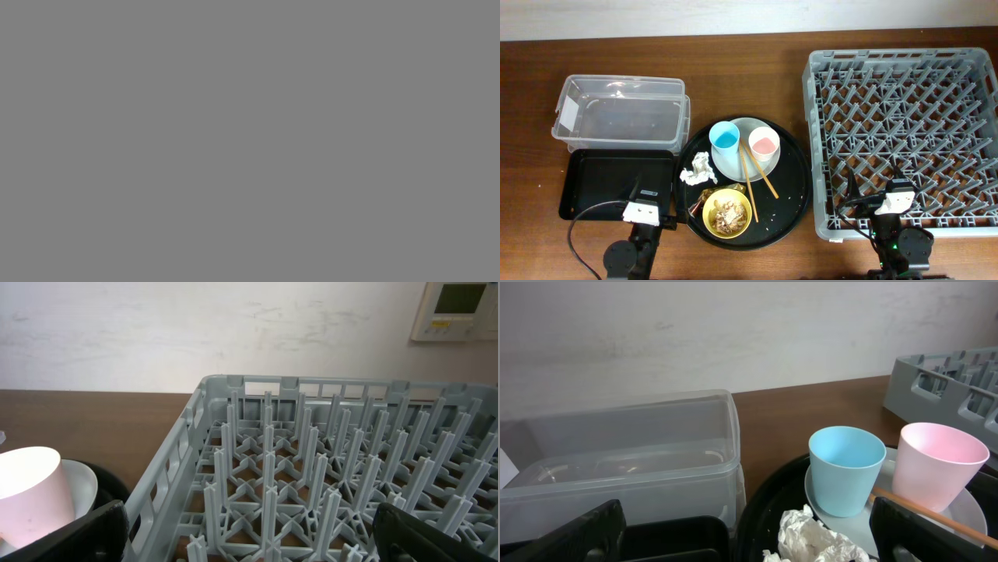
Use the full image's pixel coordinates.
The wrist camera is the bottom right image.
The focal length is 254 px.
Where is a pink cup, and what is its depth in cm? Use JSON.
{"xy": [940, 465], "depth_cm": 24.3}
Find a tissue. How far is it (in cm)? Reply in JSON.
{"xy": [812, 535], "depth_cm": 22.7}
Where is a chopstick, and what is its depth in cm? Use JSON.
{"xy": [935, 514], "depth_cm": 27.1}
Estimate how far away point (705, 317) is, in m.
0.537
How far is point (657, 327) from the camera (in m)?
0.527
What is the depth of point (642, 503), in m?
0.255
